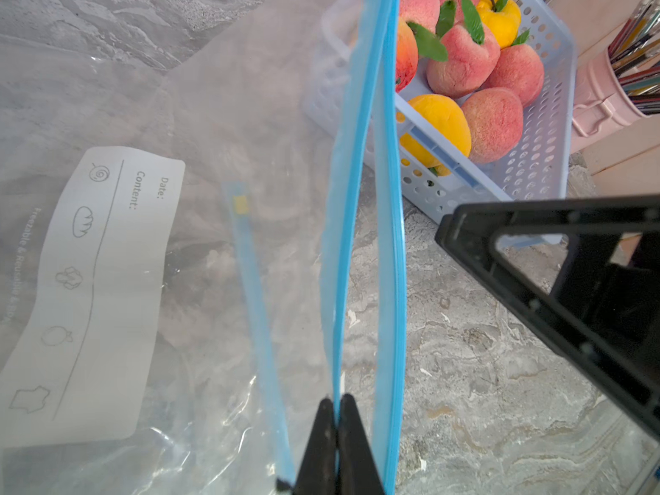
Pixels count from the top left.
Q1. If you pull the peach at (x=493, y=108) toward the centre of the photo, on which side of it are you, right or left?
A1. left

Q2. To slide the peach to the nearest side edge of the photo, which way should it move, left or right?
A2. right

